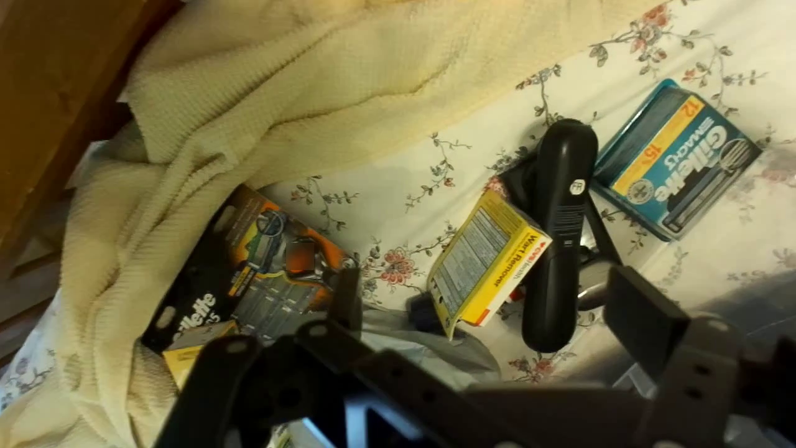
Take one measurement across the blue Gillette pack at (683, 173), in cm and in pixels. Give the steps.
Actual span ≈ 9.0 cm
Opposite edges: (627, 125), (715, 201)
Apparent span = √((715 − 627)² + (201 − 125)²) = 116 px
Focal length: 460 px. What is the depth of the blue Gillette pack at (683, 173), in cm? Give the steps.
Distance = focal length × actual span / apparent span = 460 × 9.0 / 116 = 35.7 cm
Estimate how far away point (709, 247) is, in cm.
40.7
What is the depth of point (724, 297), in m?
0.42
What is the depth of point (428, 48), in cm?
32.5
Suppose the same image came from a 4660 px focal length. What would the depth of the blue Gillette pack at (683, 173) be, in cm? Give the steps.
Distance = focal length × actual span / apparent span = 4660 × 9.0 / 116 = 361.6 cm
